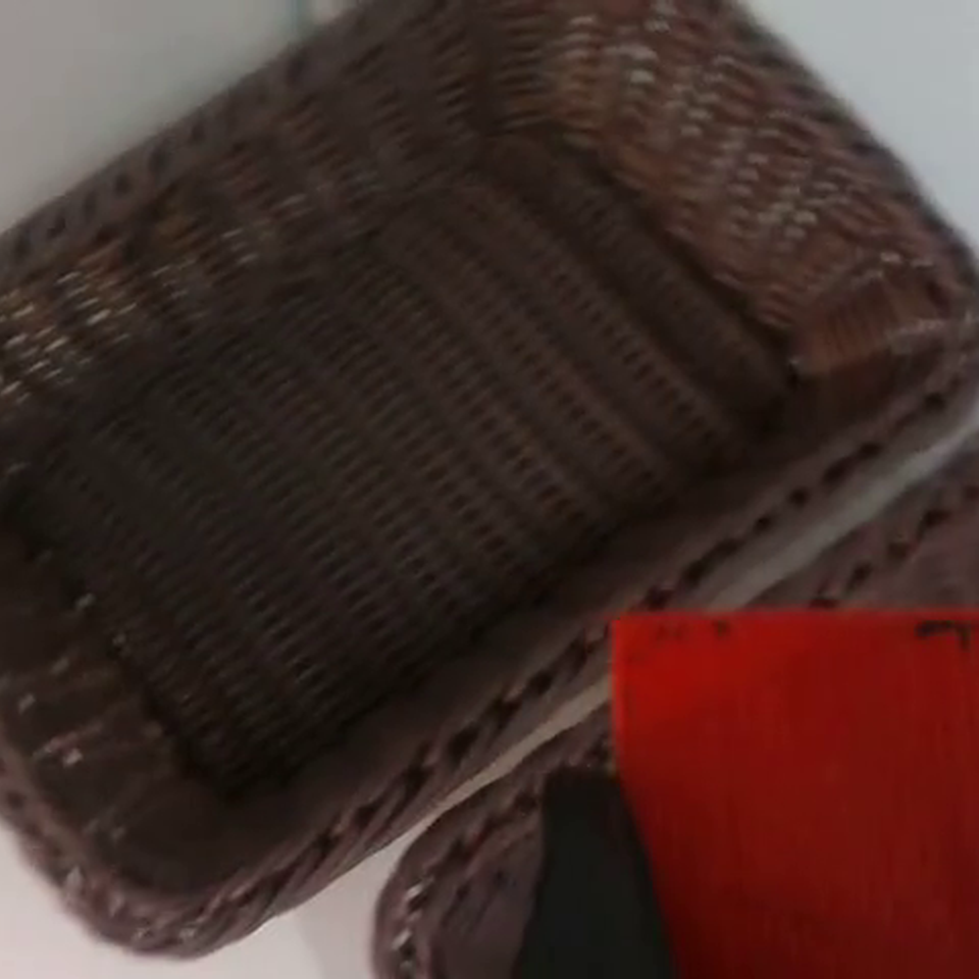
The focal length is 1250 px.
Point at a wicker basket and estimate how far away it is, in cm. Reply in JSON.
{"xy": [243, 490], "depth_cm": 38.4}
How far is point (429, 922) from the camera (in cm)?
30.6
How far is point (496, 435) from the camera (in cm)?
38.3
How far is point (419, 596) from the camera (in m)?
0.371
